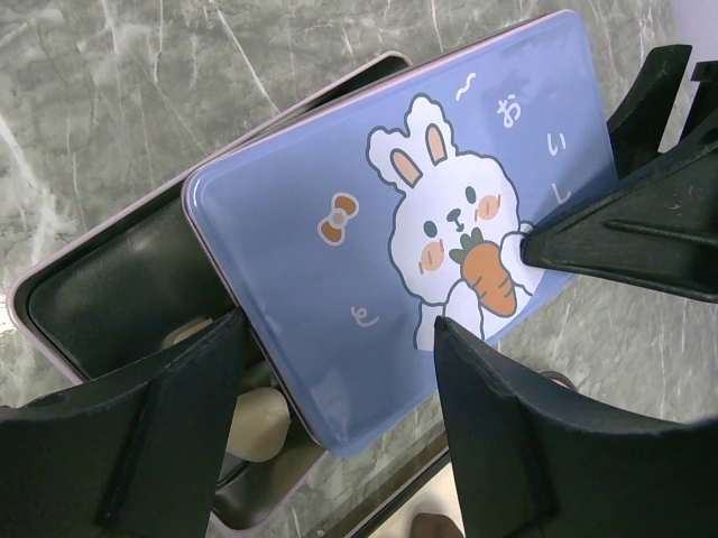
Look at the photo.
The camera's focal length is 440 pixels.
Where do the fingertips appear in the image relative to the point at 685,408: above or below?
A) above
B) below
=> A) above
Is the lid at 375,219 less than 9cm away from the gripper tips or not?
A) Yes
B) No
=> A) Yes
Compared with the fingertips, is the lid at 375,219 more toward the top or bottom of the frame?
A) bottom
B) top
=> B) top
